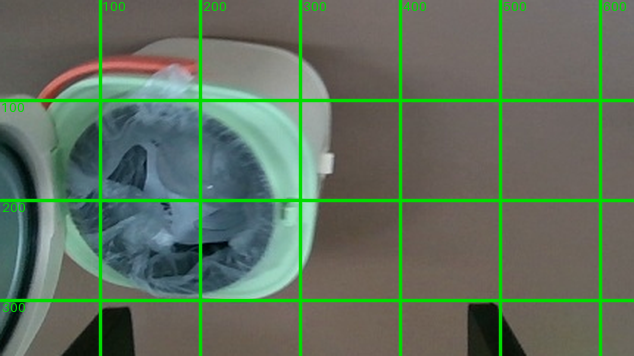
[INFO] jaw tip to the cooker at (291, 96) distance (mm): 251
